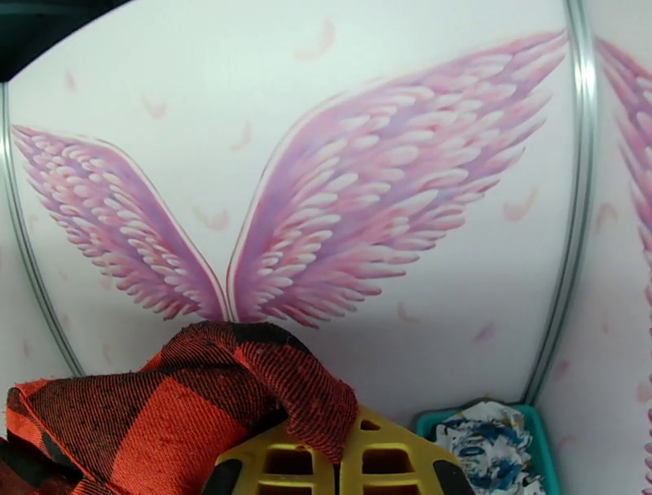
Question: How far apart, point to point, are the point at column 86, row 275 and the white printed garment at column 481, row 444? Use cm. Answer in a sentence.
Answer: The white printed garment at column 481, row 444 lies at a distance from the point at column 86, row 275 of about 89.2 cm.

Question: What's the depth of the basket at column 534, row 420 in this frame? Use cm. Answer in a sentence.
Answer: The basket at column 534, row 420 has a depth from the camera of 53.8 cm.

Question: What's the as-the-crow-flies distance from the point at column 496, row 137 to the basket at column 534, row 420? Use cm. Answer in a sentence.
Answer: A straight line from the point at column 496, row 137 to the basket at column 534, row 420 would be 54.7 cm long.

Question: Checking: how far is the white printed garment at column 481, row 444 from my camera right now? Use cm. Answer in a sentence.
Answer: The distance from the camera to the white printed garment at column 481, row 444 is 52.8 cm.

